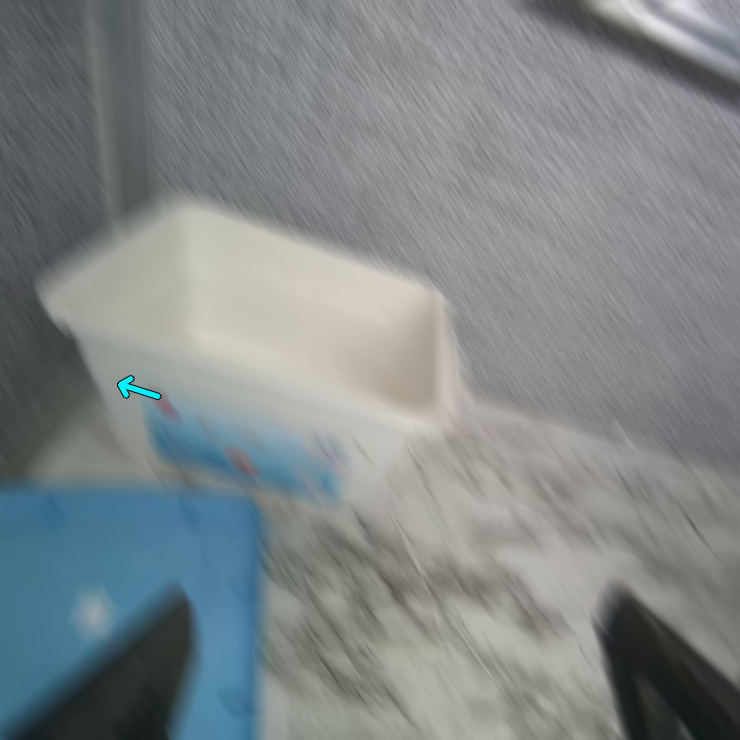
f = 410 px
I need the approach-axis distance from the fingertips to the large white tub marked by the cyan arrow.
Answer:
24.8 cm.
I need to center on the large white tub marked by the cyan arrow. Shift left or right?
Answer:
Left.
